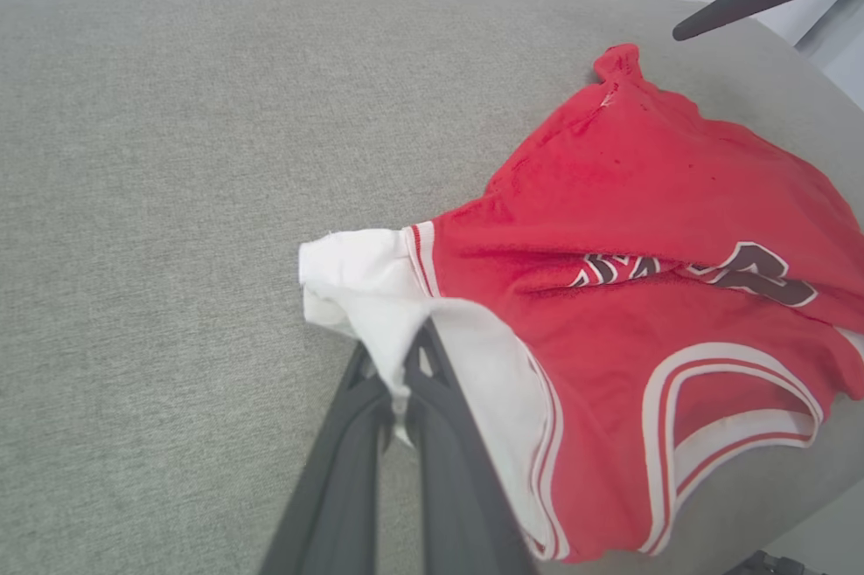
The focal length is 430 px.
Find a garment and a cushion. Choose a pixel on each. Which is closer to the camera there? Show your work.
Garment: pixel (645, 218), depth ≈ 26.0 cm
Cushion: pixel (77, 251), depth ≈ 20.6 cm
Compare the depths: 20.6 < 26.0
Answer: cushion
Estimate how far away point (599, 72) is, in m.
0.351
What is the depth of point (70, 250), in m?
0.205
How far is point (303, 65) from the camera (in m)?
0.302
